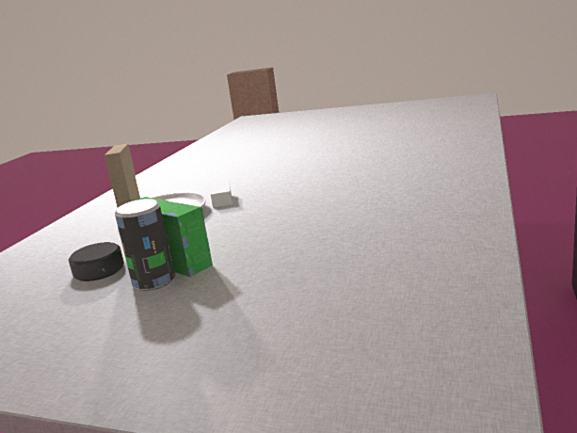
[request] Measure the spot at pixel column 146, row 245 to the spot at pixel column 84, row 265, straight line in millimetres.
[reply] 143 mm
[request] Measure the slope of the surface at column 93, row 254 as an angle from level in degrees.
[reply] 1°
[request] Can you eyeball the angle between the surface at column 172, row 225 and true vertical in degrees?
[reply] 0°
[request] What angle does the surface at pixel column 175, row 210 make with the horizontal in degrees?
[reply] 0°
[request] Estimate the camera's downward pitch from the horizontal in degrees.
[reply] 20°
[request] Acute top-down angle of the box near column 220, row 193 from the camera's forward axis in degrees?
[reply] 4°
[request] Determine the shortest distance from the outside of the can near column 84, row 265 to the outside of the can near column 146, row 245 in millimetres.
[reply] 53 mm
